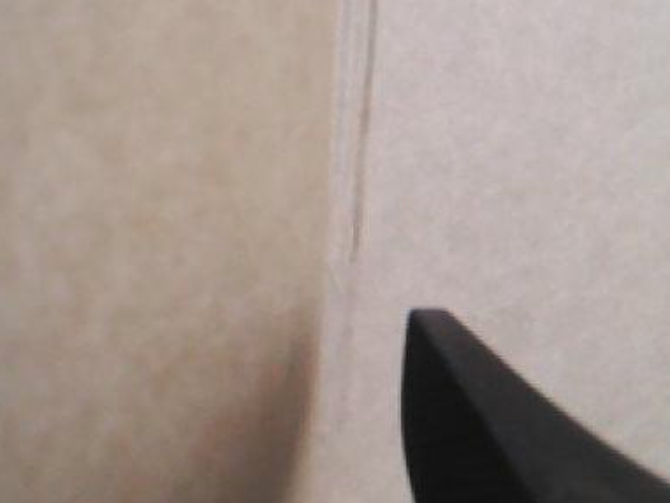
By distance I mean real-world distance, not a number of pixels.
direct distance the spot at pixel (414,415)–the spot at pixel (463,473):
0.018 m.
front-most of the spot at pixel (468,468), the spot at pixel (581,408):
The spot at pixel (468,468).
estimated 3D distance, the spot at pixel (468,468) to the spot at pixel (465,368):
0.011 m.
real distance the spot at pixel (581,408) to the spot at pixel (493,488):
0.167 m.
the spot at pixel (493,488) or the spot at pixel (414,415) nearer camera:
The spot at pixel (493,488).
camera range to the spot at pixel (463,473):
0.099 m.
